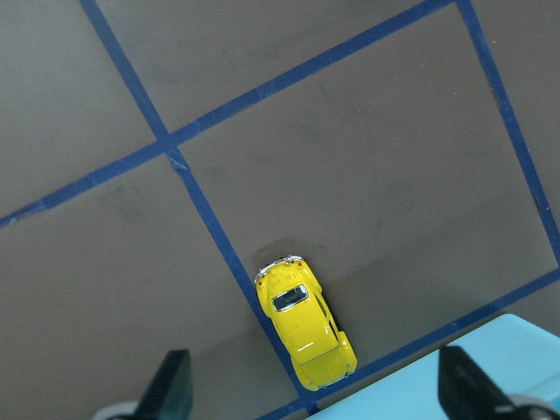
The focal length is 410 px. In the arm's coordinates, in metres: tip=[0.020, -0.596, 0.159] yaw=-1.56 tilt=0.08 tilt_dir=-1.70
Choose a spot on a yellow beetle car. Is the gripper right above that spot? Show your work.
Yellow beetle car: at (292, 301)
Spot straight below the gripper: (282, 262)
Offset right in the image ≈ 0.005 m
Offset up in the image ≈ -0.023 m
Image right, in the arm's axes = (cos(yaw), sin(yaw)) = (cos(-1.56), sin(-1.56)) = (0.011, -1.000)
Image up, in the arm's axes = (-sin(yaw), cos(yaw)) = (1.000, 0.011)
Move = offset right · image right + offset up · image up = 0.005 · (0.011, -1.000) + (-0.023) · (1.000, 0.011) = (-0.023, -0.005) m
Goal = tip + move = (0.020, -0.596) + (-0.023, -0.005) = (-0.003, -0.601) m
Distance to move = √((-0.023)² + (-0.005)²) = 0.024 m
Lined up (within 0.02 m)? 0.024 ≥ 0.02, so no
